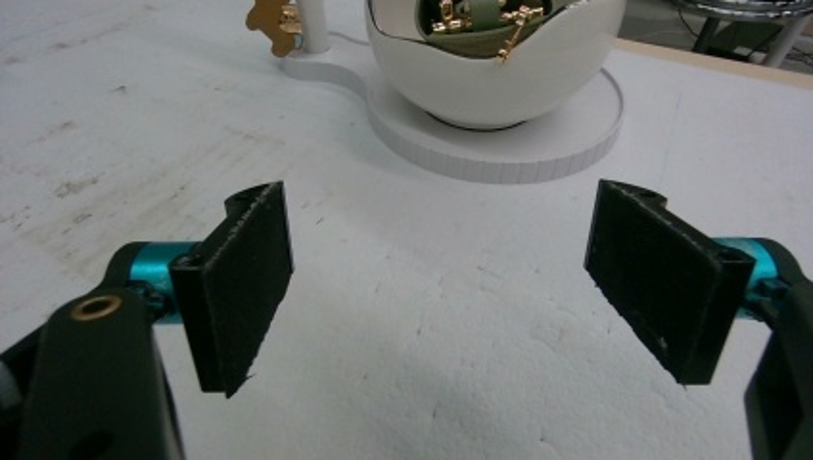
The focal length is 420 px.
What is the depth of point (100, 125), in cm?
27.6
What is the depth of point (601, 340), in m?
0.165
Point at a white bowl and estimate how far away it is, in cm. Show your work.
Pixel: (482, 92)
Edge pixels: (380, 65), (601, 65)
Size in pixels = 601 - 380 = 221 px
True size ≈ 11.0 cm
Distance from the camera = focal length * true size / size in pixels = 420 * 11.0 / 221 = 20.9 cm
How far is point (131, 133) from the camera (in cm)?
26.9
